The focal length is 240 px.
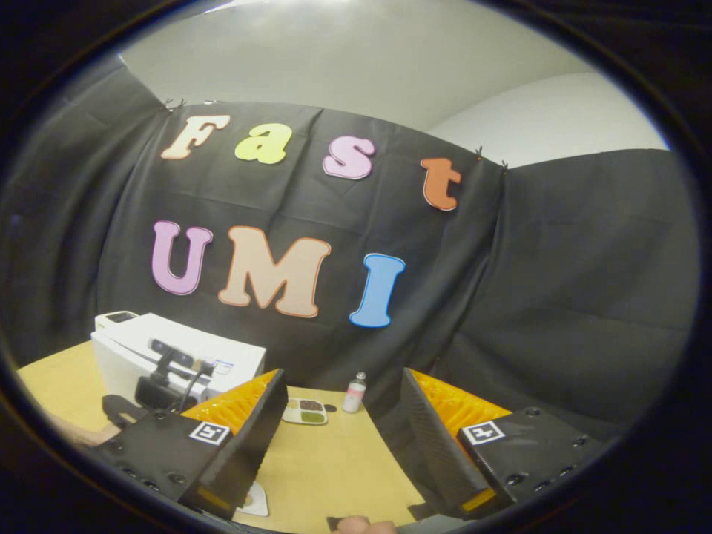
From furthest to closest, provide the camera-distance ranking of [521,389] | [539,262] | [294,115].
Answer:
[294,115] > [539,262] > [521,389]

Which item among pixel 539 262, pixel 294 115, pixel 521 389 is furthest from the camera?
pixel 294 115

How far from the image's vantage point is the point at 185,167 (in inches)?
27.90

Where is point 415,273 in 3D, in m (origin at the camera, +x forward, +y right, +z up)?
(0.891, 0.229, -0.027)

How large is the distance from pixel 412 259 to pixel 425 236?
11.7 centimetres

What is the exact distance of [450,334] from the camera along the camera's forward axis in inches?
35.95

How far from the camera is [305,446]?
46.3 cm

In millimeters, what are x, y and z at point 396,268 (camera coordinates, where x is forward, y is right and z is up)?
(868, 149, -4)

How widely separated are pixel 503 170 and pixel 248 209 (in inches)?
46.72

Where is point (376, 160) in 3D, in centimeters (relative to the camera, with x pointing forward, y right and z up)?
(87.2, 8.5, 48.7)

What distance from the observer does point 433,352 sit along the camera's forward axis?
0.910 meters

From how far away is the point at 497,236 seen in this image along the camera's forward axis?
88.8cm

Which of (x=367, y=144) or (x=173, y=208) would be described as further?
(x=367, y=144)

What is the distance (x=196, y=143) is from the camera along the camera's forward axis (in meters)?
0.721

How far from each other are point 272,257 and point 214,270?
0.222m

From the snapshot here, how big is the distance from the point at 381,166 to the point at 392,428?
130.9cm

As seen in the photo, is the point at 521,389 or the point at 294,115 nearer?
the point at 521,389

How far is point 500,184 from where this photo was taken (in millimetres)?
929

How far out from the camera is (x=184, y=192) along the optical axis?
709 mm

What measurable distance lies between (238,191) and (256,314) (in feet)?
1.686

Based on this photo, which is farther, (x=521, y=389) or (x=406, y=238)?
(x=406, y=238)

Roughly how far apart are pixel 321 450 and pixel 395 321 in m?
0.591

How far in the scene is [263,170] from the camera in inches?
30.73
